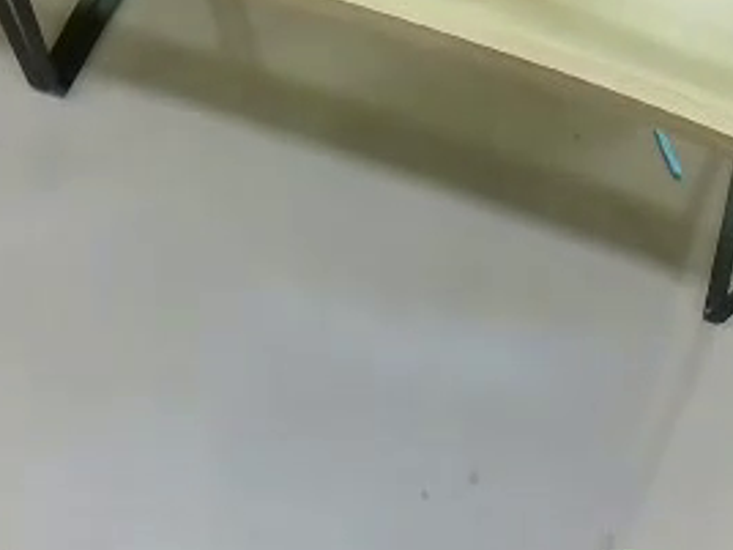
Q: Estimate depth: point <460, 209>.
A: 540 millimeters.
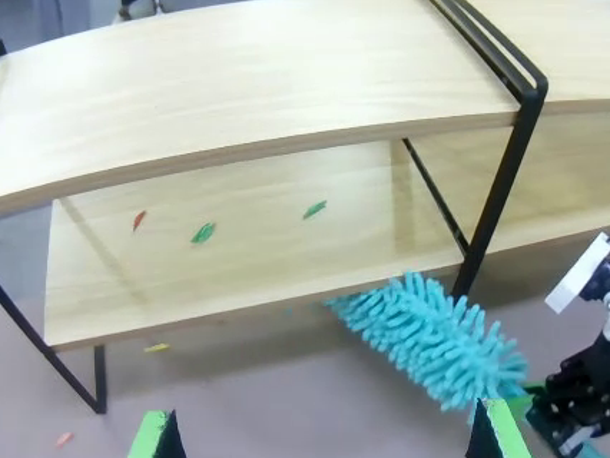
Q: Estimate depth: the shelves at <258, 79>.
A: 355 millimeters.
